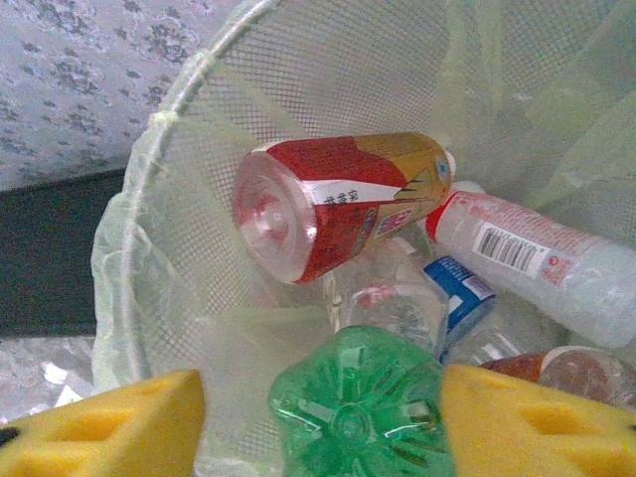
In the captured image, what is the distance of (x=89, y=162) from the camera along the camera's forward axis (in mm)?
560

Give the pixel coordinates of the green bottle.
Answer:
(363, 411)

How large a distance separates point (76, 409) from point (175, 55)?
388mm

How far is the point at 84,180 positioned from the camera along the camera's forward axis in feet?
1.626

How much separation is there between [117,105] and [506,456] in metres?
0.502

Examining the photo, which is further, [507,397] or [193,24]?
[193,24]

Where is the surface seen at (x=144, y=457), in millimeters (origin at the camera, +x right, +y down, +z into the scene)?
(-29, 37, 64)

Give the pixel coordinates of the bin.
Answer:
(150,249)

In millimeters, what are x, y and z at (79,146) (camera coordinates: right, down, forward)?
(-323, -125, 519)

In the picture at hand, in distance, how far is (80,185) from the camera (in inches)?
19.51

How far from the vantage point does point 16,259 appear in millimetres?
502

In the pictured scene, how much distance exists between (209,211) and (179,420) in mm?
120

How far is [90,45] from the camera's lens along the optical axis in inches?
14.13

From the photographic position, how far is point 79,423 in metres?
0.070

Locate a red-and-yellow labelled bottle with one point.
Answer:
[338, 204]

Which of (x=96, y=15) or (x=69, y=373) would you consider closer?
(x=96, y=15)

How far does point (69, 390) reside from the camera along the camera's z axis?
1.428 feet

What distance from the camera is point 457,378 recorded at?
0.275 feet

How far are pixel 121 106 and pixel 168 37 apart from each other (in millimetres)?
131

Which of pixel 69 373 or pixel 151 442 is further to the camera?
pixel 69 373
